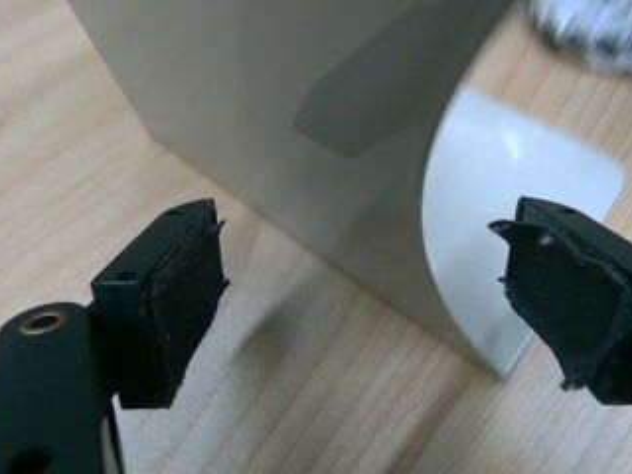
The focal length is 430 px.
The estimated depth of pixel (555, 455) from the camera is 0.094 metres.
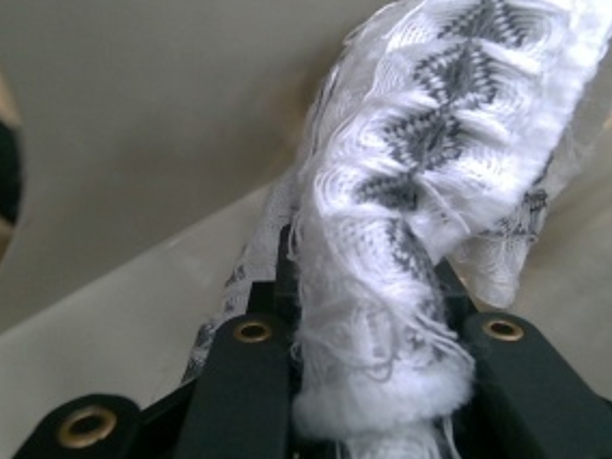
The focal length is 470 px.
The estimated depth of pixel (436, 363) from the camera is 0.064 metres.
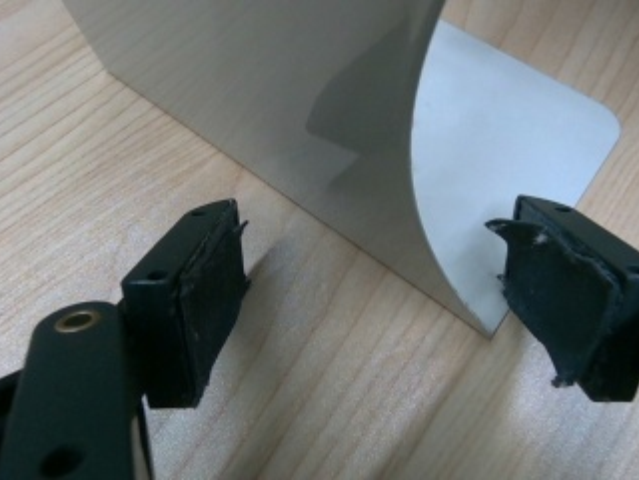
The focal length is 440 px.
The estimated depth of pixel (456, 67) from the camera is 0.136 metres.
